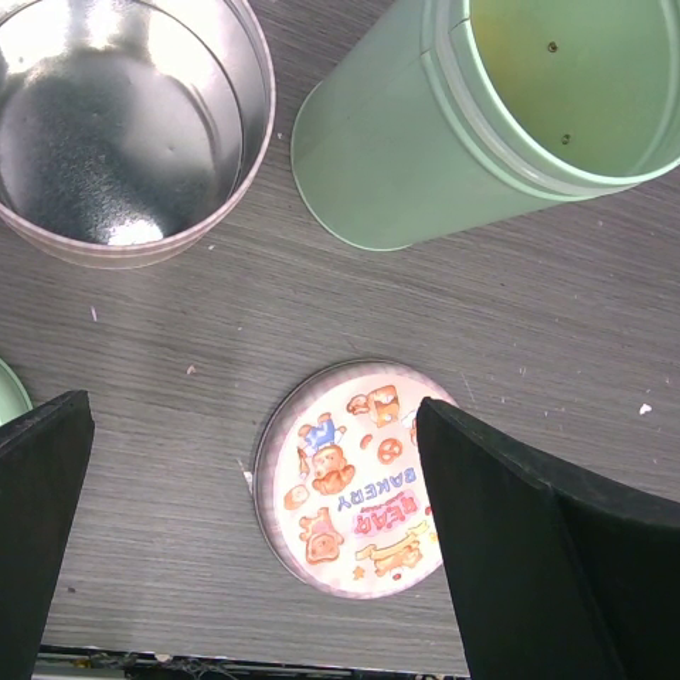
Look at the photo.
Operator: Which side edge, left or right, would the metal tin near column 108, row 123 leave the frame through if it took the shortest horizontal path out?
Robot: left
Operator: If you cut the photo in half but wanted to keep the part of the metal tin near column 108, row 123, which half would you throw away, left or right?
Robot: right
